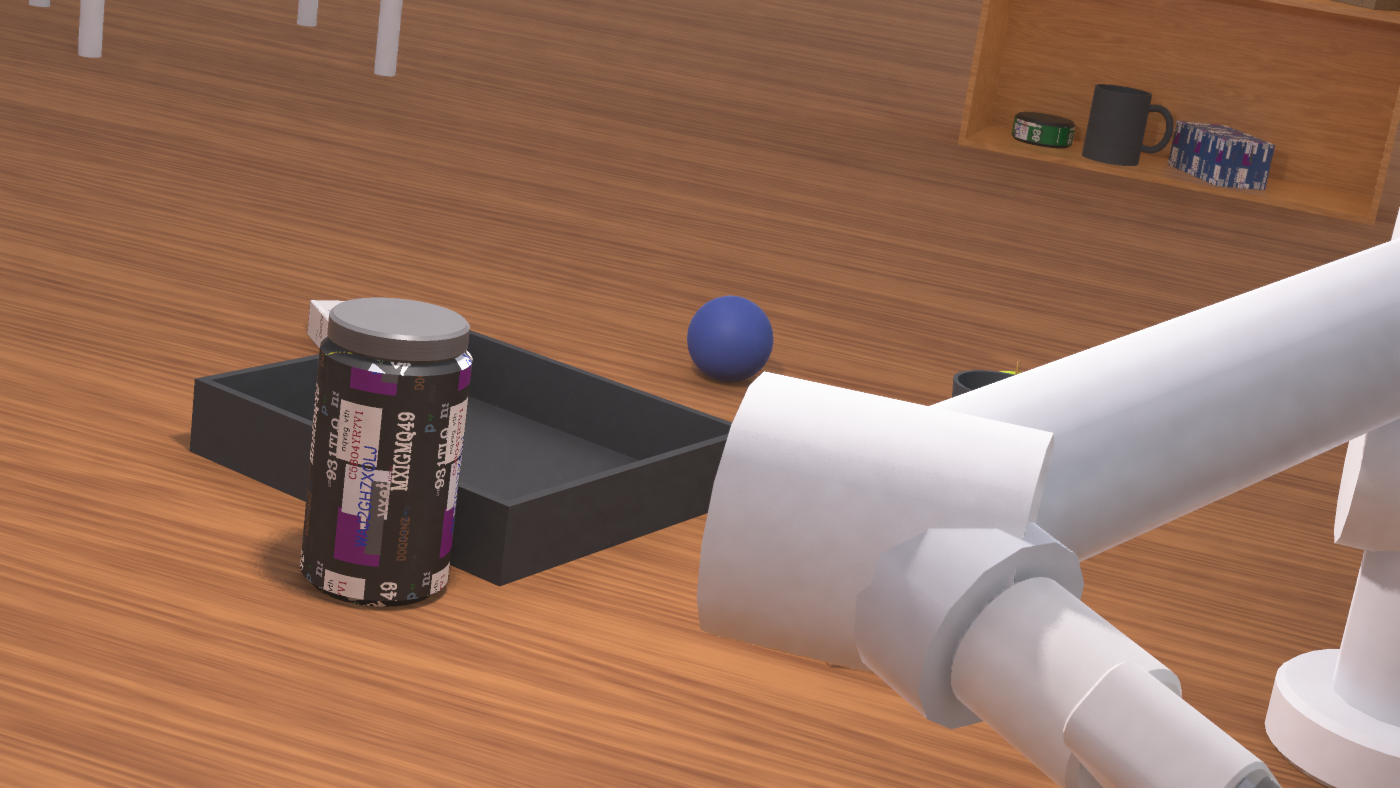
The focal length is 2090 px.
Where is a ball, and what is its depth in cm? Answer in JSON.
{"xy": [730, 339], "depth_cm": 157.9}
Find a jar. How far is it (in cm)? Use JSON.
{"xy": [386, 451], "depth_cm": 109.1}
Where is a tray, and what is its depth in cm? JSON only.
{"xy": [503, 454], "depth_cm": 137.7}
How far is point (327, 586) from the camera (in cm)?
111.8
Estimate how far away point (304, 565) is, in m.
1.132
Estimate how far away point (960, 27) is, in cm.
429.2
